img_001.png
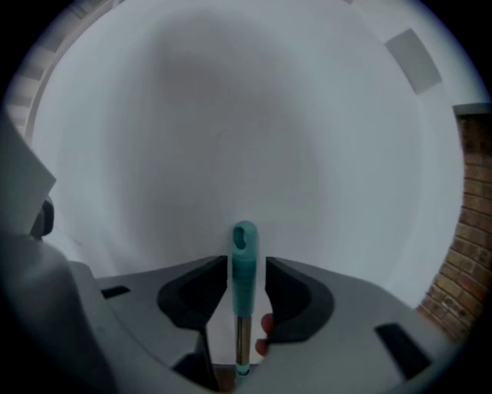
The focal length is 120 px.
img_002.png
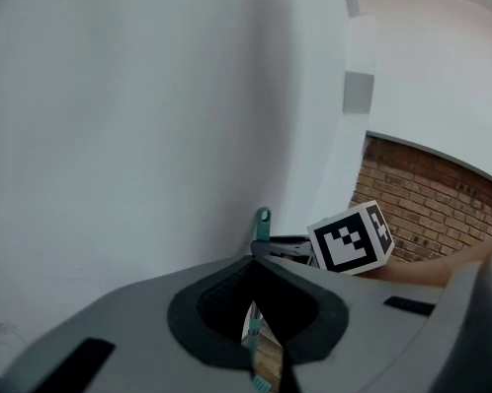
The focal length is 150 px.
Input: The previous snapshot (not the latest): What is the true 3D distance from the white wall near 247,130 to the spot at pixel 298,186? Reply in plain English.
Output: They're about 72 mm apart.
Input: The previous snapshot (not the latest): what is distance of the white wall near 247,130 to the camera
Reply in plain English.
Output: About 97 mm.
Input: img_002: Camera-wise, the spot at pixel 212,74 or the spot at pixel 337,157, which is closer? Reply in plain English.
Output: The spot at pixel 212,74 is closest.
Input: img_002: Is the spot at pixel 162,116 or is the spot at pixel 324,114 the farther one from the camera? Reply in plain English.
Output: I'd go with the spot at pixel 324,114.
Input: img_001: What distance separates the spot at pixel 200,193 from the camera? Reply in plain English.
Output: Around 105 mm.
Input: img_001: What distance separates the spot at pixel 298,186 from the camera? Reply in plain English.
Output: About 109 mm.
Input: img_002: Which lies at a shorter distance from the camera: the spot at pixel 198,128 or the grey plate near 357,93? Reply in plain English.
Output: The spot at pixel 198,128 is nearer the lens.
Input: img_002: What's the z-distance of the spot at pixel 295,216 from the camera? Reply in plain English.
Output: Maybe 497 mm.
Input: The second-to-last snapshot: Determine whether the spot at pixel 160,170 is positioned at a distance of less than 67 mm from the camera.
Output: no
